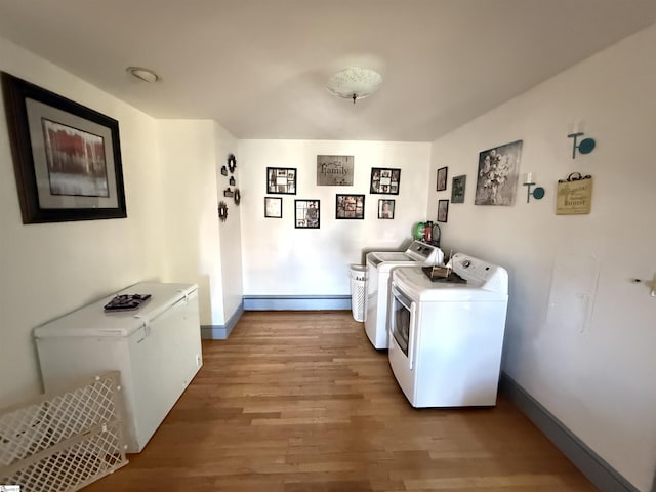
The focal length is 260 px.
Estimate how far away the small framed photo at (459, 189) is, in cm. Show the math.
Endpoints: (459, 175), (457, 203)
Physical size ≈ 28.7 cm
Apparent size = √((459 − 457)² + (203 − 175)²) = 28 px
Distance = focal length × physical size ÷ apparent size = 260 × 28.7 ÷ 28 = 266.5 cm
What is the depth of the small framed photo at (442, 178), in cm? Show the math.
Endpoints: (442, 167), (441, 191)
Physical size ≈ 27.9 cm
Apparent size = √((442 − 441)² + (191 − 167)²) = 24 px
Distance = focal length × physical size ÷ apparent size = 260 × 27.9 ÷ 24 = 302.2 cm
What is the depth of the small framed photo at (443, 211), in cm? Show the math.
Endpoints: (443, 199), (441, 222)
Physical size ≈ 27.2 cm
Apparent size = √((443 − 441)² + (222 − 199)²) = 23 px
Distance = focal length × physical size ÷ apparent size = 260 × 27.2 ÷ 23 = 307.5 cm
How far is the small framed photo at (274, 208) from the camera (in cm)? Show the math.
Endpoints: (273, 196), (273, 218)
Physical size ≈ 27.7 cm
Apparent size = 218 − 196 = 22 px
Distance = focal length × physical size ÷ apparent size = 260 × 27.7 ÷ 22 = 327.4 cm
